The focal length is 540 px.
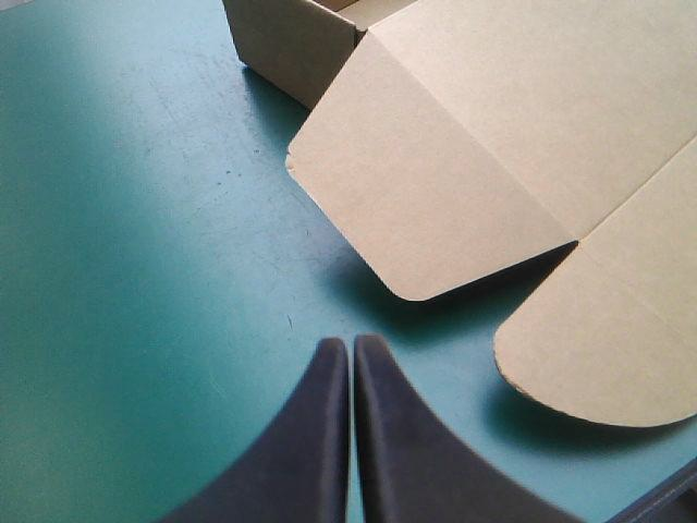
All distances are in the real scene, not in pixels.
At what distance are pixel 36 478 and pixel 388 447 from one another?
0.280 m

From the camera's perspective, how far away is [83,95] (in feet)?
1.693

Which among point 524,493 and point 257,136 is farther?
point 257,136

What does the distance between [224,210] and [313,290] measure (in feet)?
0.334

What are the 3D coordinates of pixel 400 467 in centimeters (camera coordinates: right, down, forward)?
(0.7, 3.0, 6.9)

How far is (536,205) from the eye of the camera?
0.297m

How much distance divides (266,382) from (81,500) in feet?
0.344

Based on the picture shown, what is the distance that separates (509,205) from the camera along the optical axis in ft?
0.975

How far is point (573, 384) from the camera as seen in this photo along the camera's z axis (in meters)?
0.255

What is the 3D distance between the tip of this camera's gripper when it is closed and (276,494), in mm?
57

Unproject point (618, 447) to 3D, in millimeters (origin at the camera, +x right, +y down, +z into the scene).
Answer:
(131, 102, 261)

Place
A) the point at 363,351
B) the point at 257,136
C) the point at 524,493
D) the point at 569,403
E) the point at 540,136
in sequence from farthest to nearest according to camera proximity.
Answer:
the point at 257,136 → the point at 540,136 → the point at 569,403 → the point at 363,351 → the point at 524,493

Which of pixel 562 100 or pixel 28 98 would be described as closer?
pixel 562 100

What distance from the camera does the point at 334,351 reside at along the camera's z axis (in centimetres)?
10.7

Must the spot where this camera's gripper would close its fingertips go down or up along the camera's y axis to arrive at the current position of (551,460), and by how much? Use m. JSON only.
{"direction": "down", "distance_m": 0.077}

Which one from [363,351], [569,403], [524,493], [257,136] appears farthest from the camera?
[257,136]

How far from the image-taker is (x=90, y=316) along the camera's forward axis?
34.4cm

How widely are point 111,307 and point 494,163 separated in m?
0.253

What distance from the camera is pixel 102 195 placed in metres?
0.419

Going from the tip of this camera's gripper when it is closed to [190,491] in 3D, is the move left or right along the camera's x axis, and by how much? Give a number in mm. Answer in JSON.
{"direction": "left", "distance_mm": 77}

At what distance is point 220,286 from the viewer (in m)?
0.348

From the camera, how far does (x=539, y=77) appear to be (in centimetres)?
33.6

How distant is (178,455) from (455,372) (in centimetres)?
15.2

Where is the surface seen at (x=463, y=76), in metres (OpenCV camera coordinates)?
(0.073, -0.096, 0.330)

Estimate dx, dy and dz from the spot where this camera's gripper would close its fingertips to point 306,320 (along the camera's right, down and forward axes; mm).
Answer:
(-24, 21, 204)

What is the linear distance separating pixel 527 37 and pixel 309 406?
1.080ft
